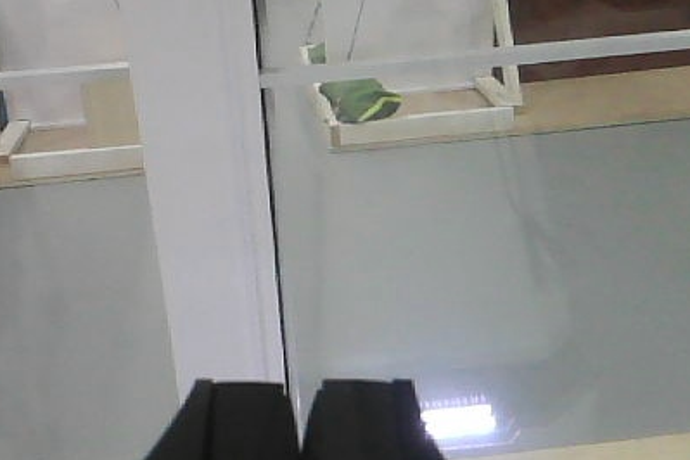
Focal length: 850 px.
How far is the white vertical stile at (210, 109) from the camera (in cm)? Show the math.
Real span ≈ 7.7 cm
Edge pixels: (138, 121), (258, 102)
Span in pixels = √((258 − 138)² + (121 − 102)²) = 121 px
Distance = focal length × real span / span in pixels = 850 × 7.7 / 121 = 54.1 cm
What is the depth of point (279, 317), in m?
0.599
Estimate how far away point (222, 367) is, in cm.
60.9
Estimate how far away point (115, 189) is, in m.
0.598
